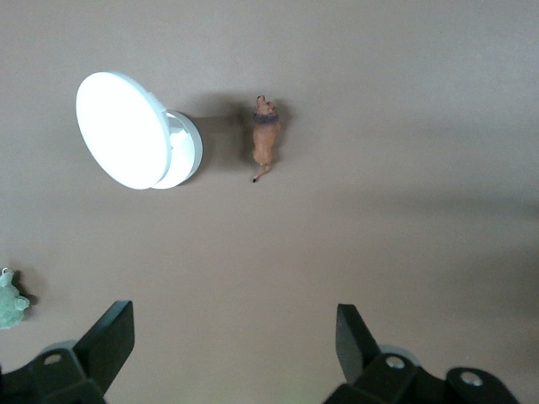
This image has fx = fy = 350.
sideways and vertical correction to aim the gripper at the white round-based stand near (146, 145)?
0.092 m to the left and 0.093 m up, then it's aligned.
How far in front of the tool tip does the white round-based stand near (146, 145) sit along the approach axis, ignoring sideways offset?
I'd say 0.163 m.
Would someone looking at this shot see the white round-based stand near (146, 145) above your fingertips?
Yes.
